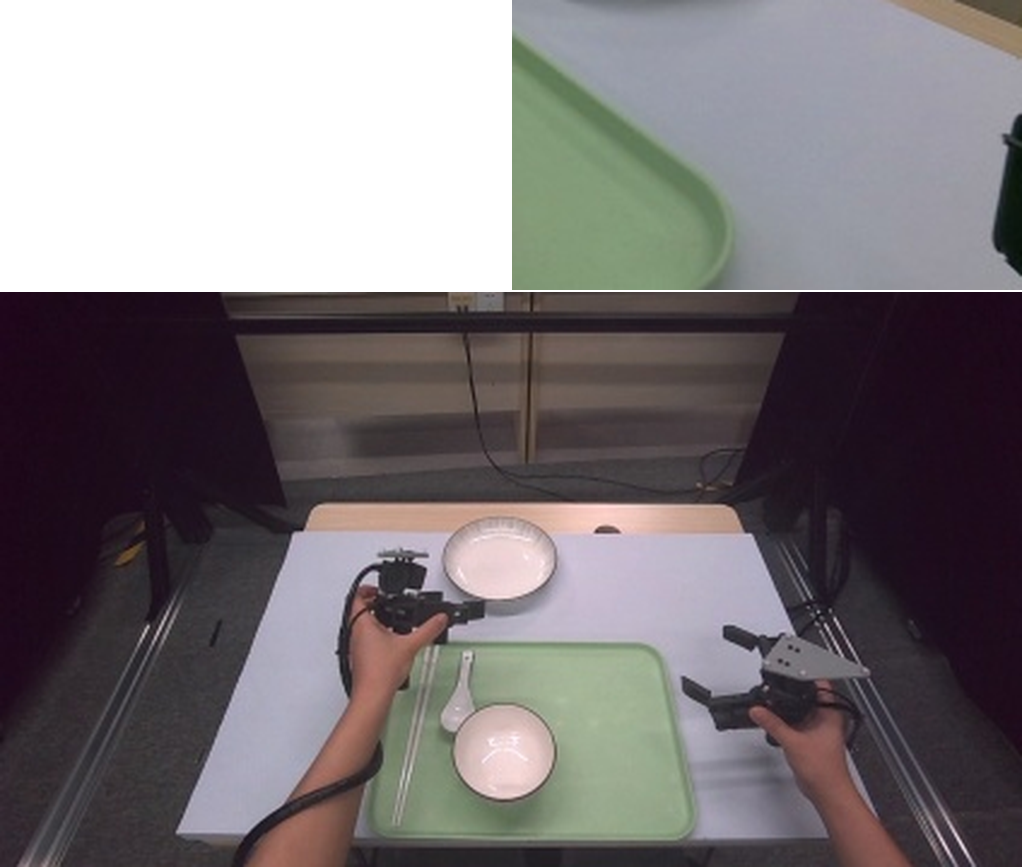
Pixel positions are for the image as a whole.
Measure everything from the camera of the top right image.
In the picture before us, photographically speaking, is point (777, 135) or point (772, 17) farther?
point (772, 17)

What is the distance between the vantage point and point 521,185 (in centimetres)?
20.6

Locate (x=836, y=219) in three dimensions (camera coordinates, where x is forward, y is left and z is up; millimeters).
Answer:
(235, -24, -27)

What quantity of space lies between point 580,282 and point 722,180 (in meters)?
0.07

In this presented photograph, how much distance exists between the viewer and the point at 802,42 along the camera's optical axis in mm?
338

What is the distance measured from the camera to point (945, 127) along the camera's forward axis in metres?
0.30

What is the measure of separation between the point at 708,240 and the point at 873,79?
0.15 metres

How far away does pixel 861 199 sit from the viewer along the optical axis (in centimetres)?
24.8

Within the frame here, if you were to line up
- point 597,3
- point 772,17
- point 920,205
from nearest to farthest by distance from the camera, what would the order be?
point 920,205 → point 597,3 → point 772,17

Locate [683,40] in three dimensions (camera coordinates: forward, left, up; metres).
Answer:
(0.316, 0.044, 0.055)

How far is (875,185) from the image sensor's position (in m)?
0.26

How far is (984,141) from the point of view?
298 millimetres

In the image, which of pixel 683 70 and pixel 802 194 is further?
pixel 683 70

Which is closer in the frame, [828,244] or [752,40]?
[828,244]

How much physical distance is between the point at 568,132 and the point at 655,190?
0.149ft

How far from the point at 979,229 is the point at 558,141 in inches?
6.44

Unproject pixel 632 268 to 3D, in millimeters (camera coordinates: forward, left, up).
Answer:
(192, 43, -39)

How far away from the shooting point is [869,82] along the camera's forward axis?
319 millimetres

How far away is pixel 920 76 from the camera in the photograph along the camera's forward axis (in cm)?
33.5

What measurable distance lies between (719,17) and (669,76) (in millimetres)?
71

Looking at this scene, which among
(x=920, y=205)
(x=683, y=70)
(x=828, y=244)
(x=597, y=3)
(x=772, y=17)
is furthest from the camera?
(x=772, y=17)

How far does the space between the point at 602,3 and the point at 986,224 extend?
0.724 feet

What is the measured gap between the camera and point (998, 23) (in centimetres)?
47.2
